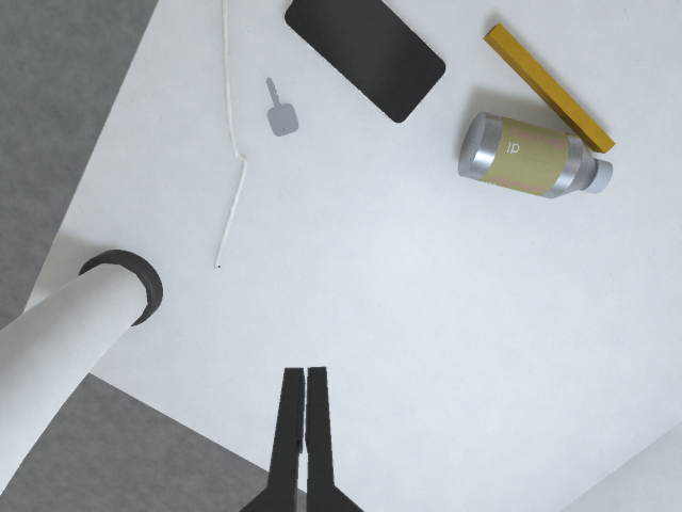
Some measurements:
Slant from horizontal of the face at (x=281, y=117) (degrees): 0
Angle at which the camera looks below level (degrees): 69
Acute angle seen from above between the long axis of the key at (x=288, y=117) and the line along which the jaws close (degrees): 74
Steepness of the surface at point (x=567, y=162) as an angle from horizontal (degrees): 11
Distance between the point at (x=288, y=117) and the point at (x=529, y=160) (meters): 0.221
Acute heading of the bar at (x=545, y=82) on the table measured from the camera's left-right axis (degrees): 40
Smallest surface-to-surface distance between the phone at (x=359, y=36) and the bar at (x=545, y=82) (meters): 0.037
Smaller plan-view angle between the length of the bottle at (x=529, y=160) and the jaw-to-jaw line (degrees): 14
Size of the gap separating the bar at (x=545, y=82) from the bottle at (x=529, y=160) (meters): 0.008
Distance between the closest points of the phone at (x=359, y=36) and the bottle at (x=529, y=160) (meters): 0.045
